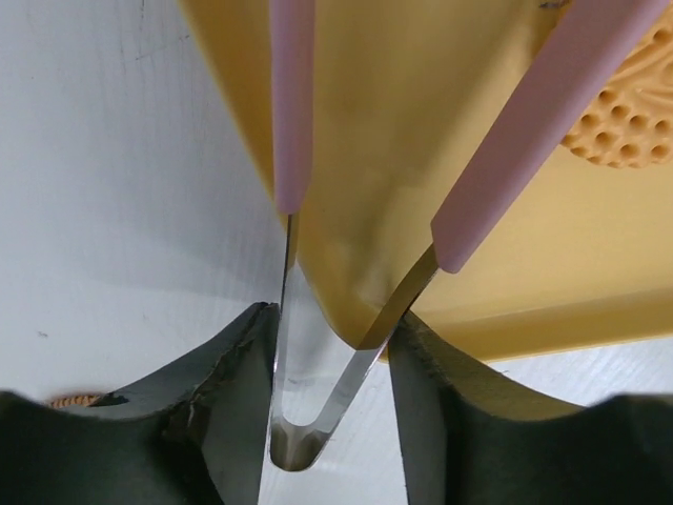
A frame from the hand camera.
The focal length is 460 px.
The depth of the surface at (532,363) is 0.170 m.
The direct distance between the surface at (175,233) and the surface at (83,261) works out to 0.039 m.
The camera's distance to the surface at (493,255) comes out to 0.139 m.
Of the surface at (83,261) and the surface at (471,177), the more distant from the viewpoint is the surface at (83,261).
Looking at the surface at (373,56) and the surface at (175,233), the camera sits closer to the surface at (373,56).
